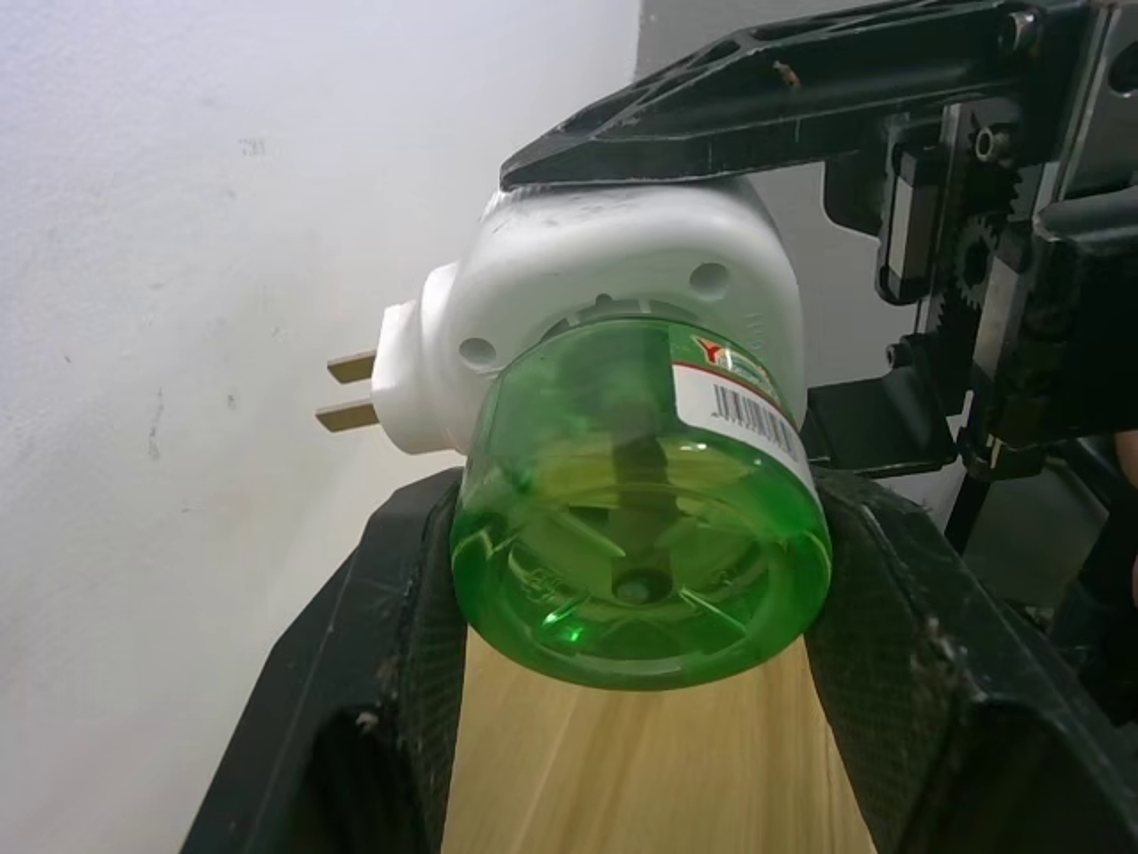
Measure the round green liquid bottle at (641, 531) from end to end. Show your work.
Actual size ≈ 4.4 cm
Edge pixels: (641, 317), (641, 687)
Apparent size = 687 - 317 = 370 px
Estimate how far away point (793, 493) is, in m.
0.071
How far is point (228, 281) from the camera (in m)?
0.210
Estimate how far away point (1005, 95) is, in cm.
8.8
